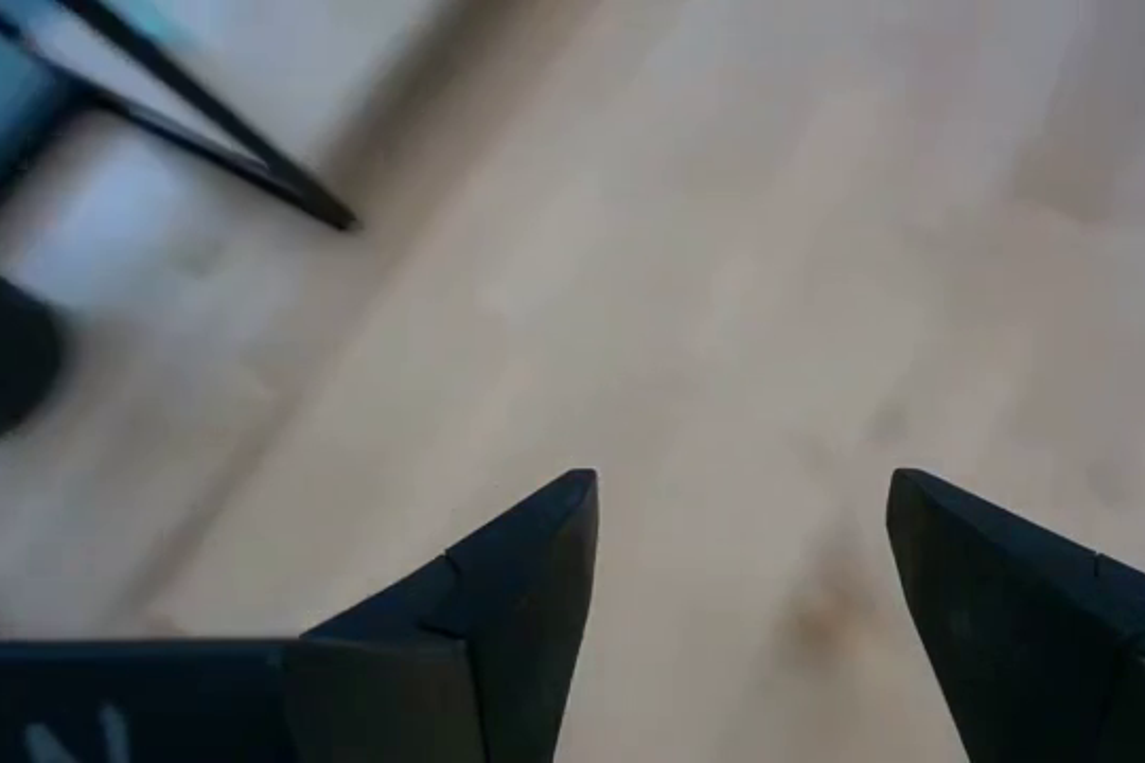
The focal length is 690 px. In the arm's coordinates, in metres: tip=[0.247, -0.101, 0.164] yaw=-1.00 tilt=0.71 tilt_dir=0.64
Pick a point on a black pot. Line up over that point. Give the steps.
Black pot: pixel (28, 331)
Spot straight below the gripper: (733, 589)
Error right in the picture: about -0.336 m
Error up in the picture: about 0.122 m
Picture right, in the arm's axes = (cos(yaw), sin(yaw)) = (cos(-1.00), sin(-1.00)) = (0.540, -0.841)
Picture up, in the arm's axes = (-sin(yaw), cos(yaw)) = (0.841, 0.540)
Move = error right * picture right + error up * picture up = -0.336 * (0.540, -0.841) + 0.122 * (0.841, 0.540) = (-0.079, 0.348) m
New position = tip + move = (0.247, -0.101) + (-0.079, 0.348) = (0.168, 0.247) m
Distance to move = sqrt((-0.079)^2 + 0.348^2) = 0.357 m
Lined up before the move (within 0.02 m)? 0.357 >= 0.02, so no
